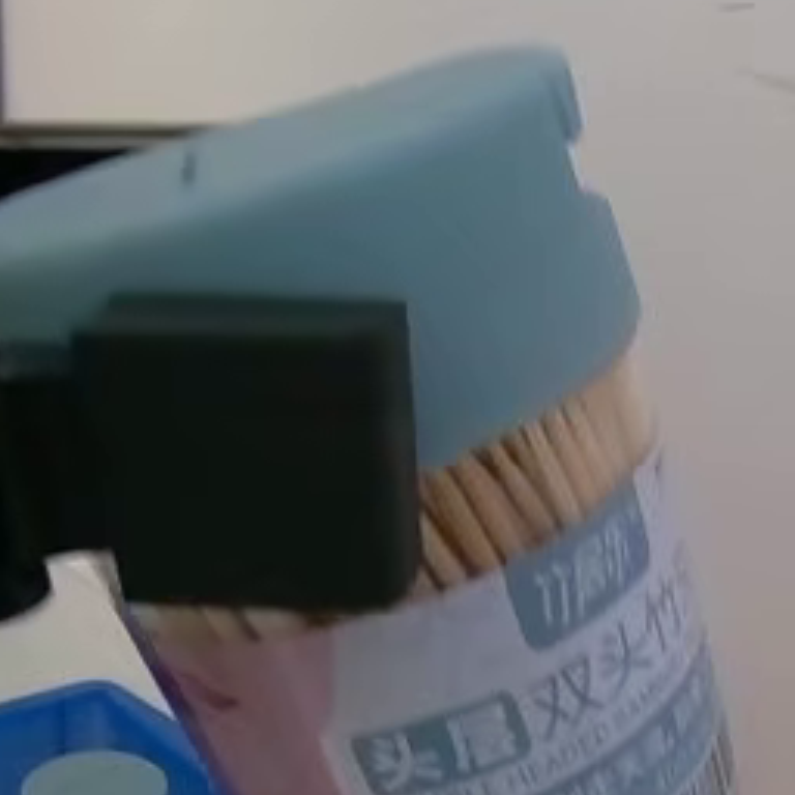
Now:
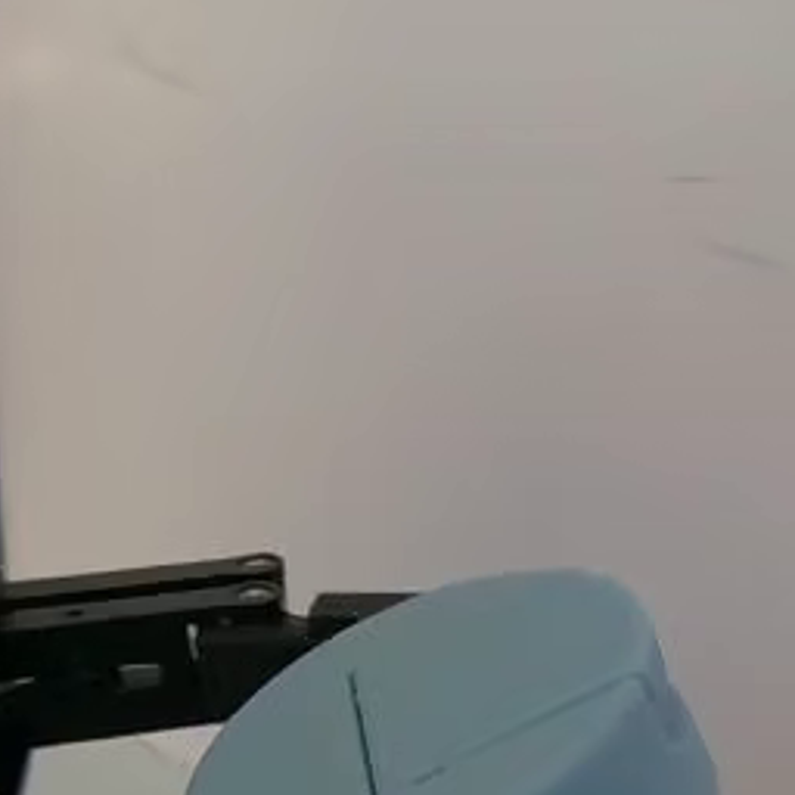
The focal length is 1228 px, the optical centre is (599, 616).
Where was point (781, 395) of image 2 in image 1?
out of view
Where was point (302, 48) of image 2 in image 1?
out of view
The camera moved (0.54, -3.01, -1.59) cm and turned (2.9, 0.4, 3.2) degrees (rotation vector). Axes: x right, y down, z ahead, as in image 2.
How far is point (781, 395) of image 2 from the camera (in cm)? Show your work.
In image 1: out of view, so can't triangulate
Depth ≈ 42.1 cm
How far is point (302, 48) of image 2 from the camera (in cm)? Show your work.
In image 1: out of view, so can't triangulate
Depth ≈ 53.7 cm
